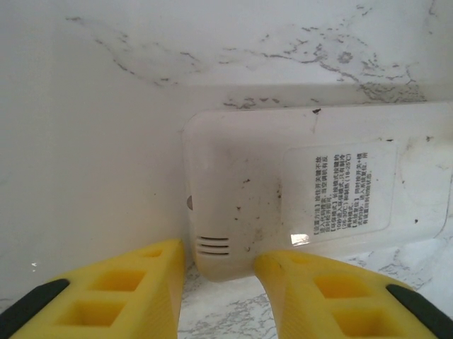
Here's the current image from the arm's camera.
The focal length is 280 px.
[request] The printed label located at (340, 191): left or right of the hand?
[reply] right
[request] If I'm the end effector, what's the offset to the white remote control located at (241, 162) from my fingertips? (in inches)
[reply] 0.1 inches to the right, then 1.4 inches up, then 0.1 inches back
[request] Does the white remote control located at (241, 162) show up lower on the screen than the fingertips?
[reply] no
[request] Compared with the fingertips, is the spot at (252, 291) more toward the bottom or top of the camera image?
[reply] bottom
